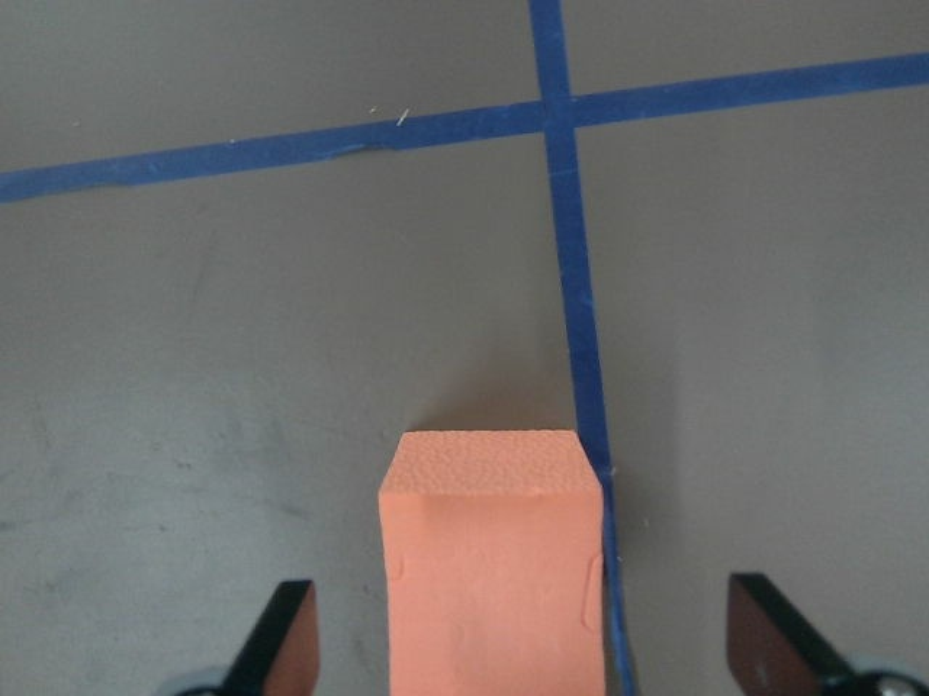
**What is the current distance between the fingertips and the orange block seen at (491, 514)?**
0.8 in

